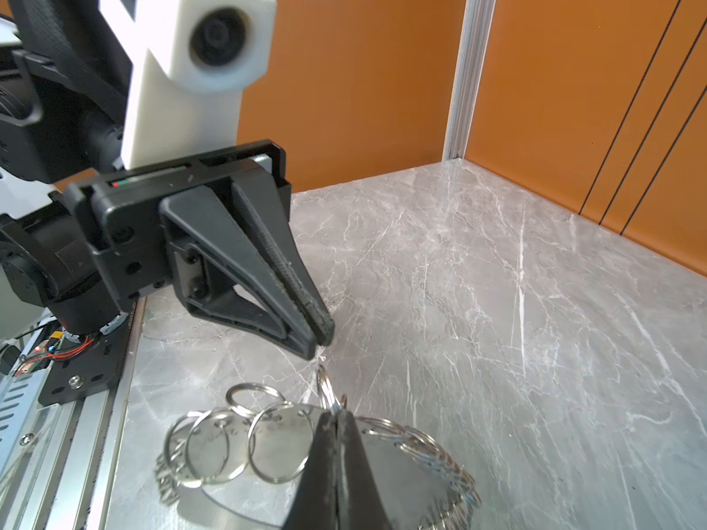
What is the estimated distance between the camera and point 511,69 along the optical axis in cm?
62.9

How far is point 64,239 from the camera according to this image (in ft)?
0.891

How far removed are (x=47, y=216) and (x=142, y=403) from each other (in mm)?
193

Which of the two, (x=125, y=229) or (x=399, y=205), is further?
(x=399, y=205)

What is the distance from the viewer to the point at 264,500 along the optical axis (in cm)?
23.2

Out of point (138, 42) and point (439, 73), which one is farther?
point (439, 73)

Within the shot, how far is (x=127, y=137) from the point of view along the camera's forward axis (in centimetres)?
11.3

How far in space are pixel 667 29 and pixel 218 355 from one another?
27.84 inches

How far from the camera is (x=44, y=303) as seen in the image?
28.8cm

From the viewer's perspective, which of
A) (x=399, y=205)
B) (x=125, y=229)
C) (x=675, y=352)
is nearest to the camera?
(x=125, y=229)

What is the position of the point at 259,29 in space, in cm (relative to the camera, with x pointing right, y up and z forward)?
(-3.3, 7.7, 10.0)

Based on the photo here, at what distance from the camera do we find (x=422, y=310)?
1.250ft

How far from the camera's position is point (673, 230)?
47.5 centimetres

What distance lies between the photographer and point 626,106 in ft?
1.585

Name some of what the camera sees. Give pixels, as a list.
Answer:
- keyring [422, 441]

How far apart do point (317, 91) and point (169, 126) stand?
0.560 m

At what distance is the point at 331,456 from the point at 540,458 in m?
0.263

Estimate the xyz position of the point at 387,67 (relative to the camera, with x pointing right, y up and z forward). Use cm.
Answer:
(7.2, 39.9, 63.5)
